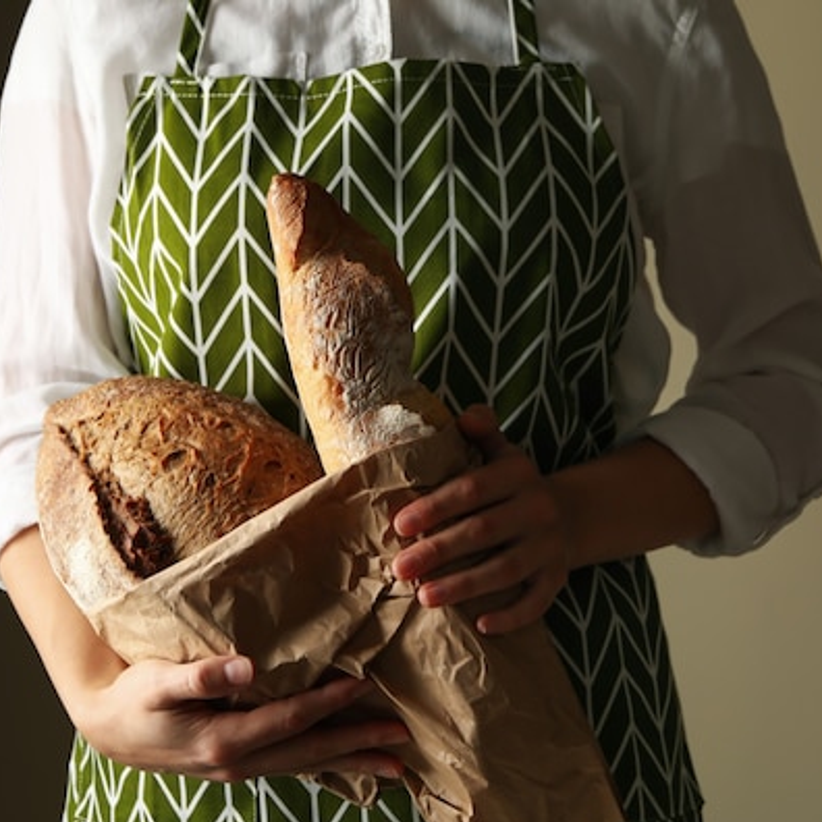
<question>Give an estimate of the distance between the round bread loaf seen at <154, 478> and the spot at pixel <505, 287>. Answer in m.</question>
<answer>roughly 0.3 metres</answer>
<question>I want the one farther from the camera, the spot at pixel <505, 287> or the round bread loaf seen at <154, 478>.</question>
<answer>The spot at pixel <505, 287> is farther.</answer>
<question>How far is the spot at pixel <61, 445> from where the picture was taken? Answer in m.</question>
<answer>1.3 metres from the camera.</answer>
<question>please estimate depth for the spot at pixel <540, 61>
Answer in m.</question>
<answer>About 1.5 metres from the camera.</answer>
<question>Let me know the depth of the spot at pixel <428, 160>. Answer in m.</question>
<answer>Roughly 1.5 metres from the viewpoint.</answer>
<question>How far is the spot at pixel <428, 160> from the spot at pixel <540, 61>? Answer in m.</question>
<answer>About 0.1 metres apart.</answer>
